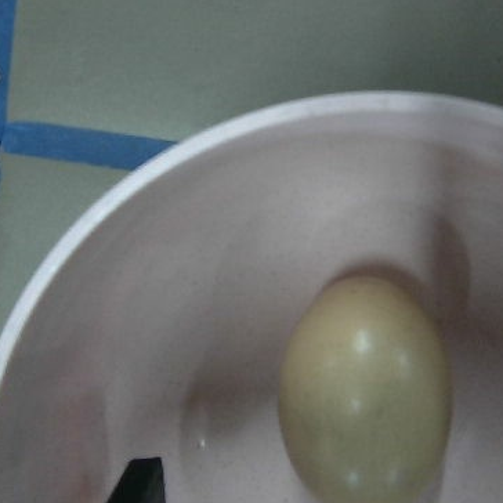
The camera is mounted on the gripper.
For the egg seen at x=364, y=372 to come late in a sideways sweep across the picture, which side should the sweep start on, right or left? Left.
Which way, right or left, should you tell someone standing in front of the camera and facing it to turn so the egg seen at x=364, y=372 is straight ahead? Left.
